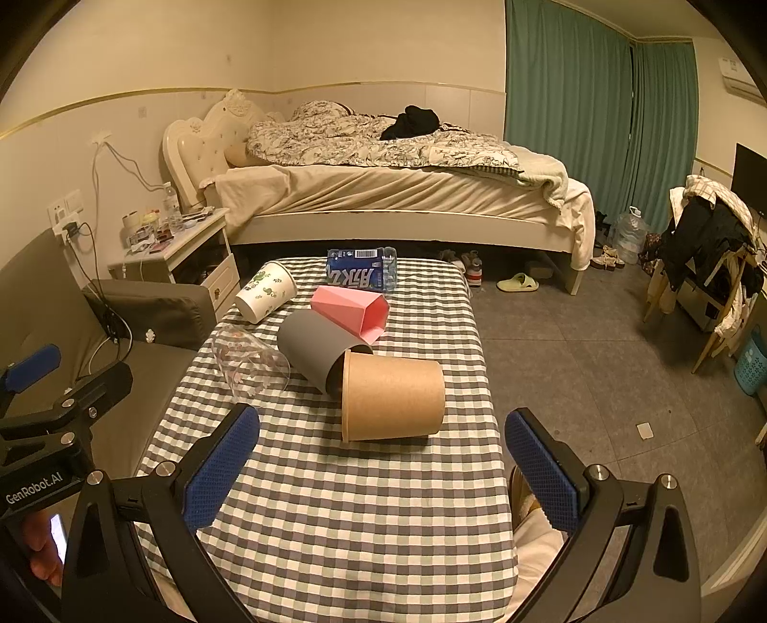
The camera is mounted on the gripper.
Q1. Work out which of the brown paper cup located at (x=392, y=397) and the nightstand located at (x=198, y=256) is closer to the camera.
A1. the brown paper cup

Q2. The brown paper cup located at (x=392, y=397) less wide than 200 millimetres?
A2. yes

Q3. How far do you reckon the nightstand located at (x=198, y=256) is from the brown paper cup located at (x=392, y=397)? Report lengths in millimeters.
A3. roughly 1462 millimetres

